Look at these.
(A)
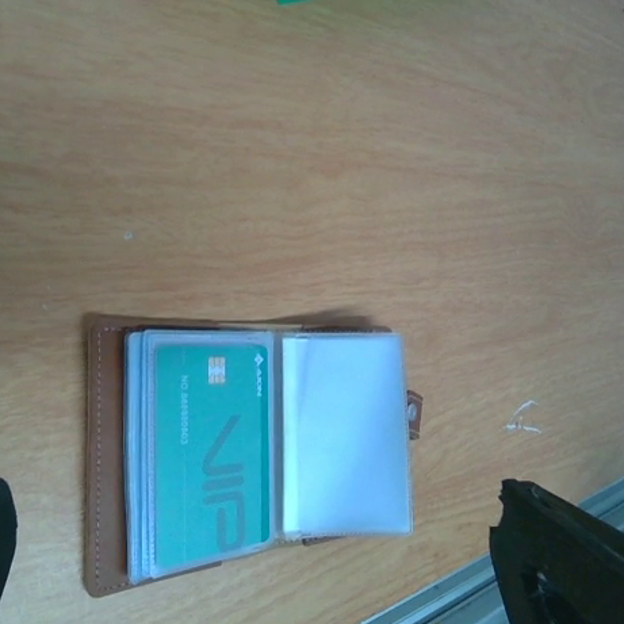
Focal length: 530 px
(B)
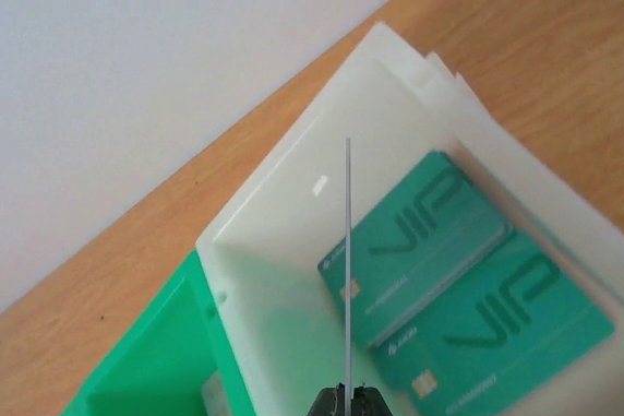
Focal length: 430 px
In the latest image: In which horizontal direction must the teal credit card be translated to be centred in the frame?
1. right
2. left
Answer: 2. left
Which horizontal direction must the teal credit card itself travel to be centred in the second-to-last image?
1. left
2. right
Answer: 2. right
